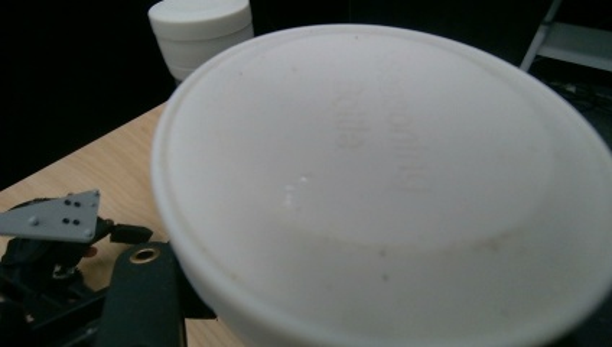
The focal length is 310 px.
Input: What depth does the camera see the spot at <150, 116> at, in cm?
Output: Around 56 cm.
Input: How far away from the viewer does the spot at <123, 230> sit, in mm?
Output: 336 mm from the camera.
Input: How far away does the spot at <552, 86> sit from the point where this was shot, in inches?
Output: Depth: 70 in.
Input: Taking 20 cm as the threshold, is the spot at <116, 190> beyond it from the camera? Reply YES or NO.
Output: YES
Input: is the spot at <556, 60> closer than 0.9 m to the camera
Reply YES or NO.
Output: NO
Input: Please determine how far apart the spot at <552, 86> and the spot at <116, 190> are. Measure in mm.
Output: Estimated: 2222 mm.
